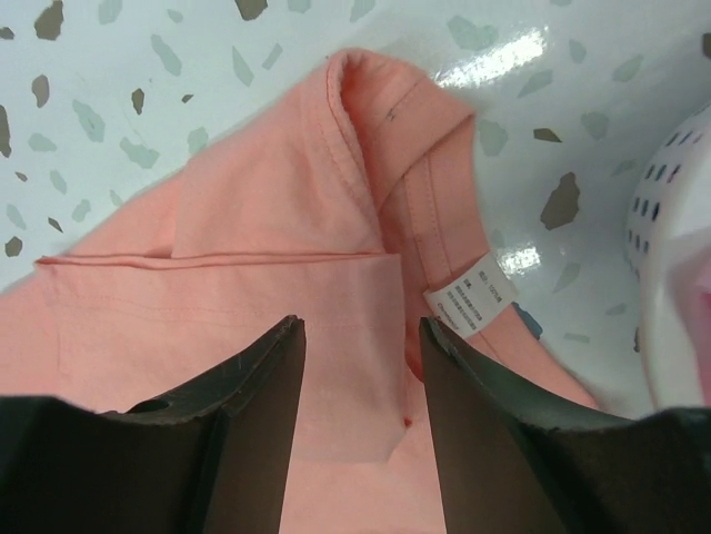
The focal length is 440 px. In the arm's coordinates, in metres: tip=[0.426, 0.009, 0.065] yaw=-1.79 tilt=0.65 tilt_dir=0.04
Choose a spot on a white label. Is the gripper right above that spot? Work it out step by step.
White label: pixel (470, 303)
Going straight down, the gripper lands at: (372, 305)
Offset right in the picture: about 0.039 m
Offset up in the picture: about -0.004 m
Picture right, in the arm's axes = (cos(yaw), sin(yaw)) = (cos(-1.79), sin(-1.79)) = (-0.217, -0.976)
Picture up, in the arm's axes = (-sin(yaw), cos(yaw)) = (0.976, -0.217)
Move = offset right * picture right + offset up * picture up = 0.039 * (-0.217, -0.976) + (-0.004) * (0.976, -0.217) = (-0.012, -0.037) m
New position = tip + move = (0.426, 0.009) + (-0.012, -0.037) = (0.414, -0.028) m
Length of the move = sqrt((-0.012)^2 + (-0.037)^2) = 0.039 m
Lined up (within 0.02 m)? 0.039 >= 0.02, so no
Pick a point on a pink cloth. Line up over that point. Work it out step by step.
Pink cloth: pixel (331, 211)
Going straight down, the gripper lands at: (372, 305)
Offset right in the picture: about -0.016 m
Offset up in the picture: about 0.035 m
Picture right, in the arm's axes = (cos(yaw), sin(yaw)) = (cos(-1.79), sin(-1.79)) = (-0.217, -0.976)
Picture up, in the arm's axes = (-sin(yaw), cos(yaw)) = (0.976, -0.217)
Move = offset right * picture right + offset up * picture up = -0.016 * (-0.217, -0.976) + 0.035 * (0.976, -0.217) = (0.038, 0.008) m
New position = tip + move = (0.426, 0.009) + (0.038, 0.008) = (0.464, 0.017) m
Length of the move = sqrt(0.038^2 + 0.008^2) = 0.039 m
Lined up to begin with (within 0.02 m)? 0.039 >= 0.02, so no
